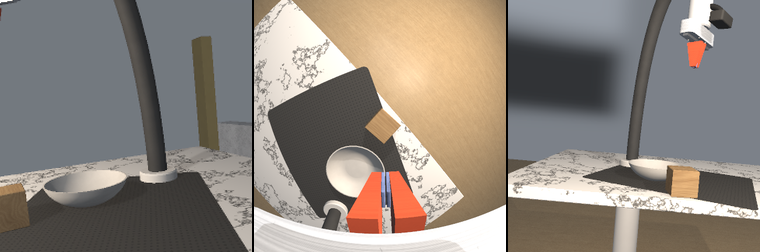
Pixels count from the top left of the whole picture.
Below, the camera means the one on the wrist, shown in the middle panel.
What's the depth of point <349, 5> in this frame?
It's about 42.6 inches away.
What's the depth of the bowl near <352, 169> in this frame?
It's about 16.7 inches away.
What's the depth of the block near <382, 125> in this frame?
It's about 13.6 inches away.
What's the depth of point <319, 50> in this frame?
It's about 14.6 inches away.
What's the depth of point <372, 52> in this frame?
It's about 46.3 inches away.
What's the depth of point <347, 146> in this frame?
It's about 14.6 inches away.
